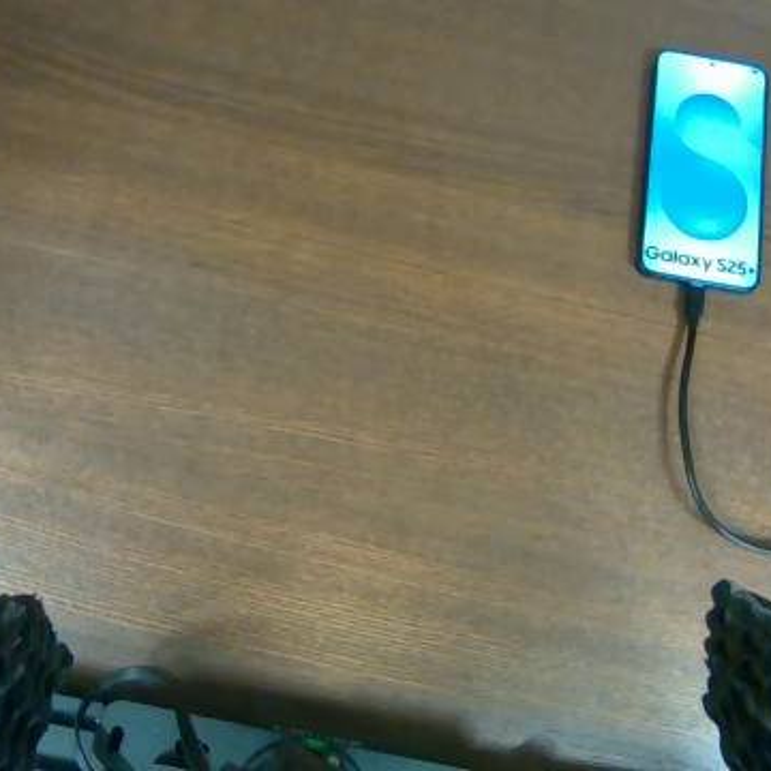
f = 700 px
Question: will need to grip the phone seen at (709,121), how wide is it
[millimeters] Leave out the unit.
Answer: 74

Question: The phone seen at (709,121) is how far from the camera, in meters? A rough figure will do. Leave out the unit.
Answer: 0.44

